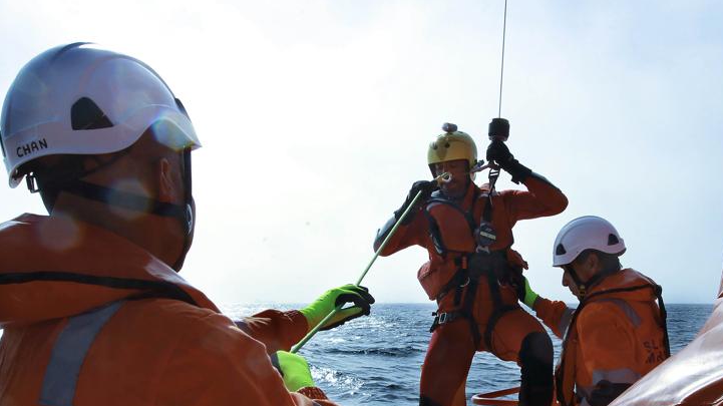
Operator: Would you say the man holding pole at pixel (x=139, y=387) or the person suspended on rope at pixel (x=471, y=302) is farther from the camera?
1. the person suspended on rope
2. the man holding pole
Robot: 1.
